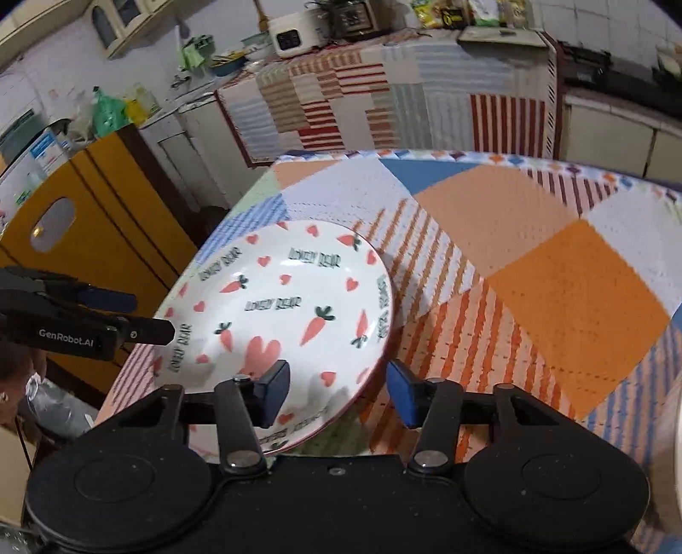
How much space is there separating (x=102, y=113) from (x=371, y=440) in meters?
2.377

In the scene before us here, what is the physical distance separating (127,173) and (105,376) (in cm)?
33.3

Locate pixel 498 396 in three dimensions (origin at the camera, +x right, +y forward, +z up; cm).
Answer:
(4.9, 8.4, -3.0)

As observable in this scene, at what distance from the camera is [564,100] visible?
63.3 centimetres

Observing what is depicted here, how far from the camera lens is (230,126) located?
4.259ft

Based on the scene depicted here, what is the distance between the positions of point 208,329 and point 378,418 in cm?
16.6

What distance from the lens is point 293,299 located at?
0.257m

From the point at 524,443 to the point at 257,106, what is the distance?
4.713 ft

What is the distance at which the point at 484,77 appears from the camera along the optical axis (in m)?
0.717

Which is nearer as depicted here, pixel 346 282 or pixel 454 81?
pixel 346 282

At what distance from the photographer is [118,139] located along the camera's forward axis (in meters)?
0.367

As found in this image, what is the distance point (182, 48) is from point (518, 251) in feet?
6.874

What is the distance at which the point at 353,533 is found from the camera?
0.132 feet

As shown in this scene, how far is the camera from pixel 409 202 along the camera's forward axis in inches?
11.63

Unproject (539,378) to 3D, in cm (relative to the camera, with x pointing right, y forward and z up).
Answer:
(12.7, 16.5, -5.1)

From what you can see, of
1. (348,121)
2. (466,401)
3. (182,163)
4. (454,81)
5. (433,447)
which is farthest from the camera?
(182,163)

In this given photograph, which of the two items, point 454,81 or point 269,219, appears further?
point 454,81

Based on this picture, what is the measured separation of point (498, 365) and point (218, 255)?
0.827 feet

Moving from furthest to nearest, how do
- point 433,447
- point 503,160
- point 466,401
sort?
point 503,160 > point 466,401 > point 433,447

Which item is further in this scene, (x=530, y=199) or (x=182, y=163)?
(x=182, y=163)

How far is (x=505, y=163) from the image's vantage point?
0.289m

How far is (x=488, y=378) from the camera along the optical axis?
17.8cm

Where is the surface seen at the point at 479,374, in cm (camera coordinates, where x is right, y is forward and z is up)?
(9.0, 18.2, -4.9)
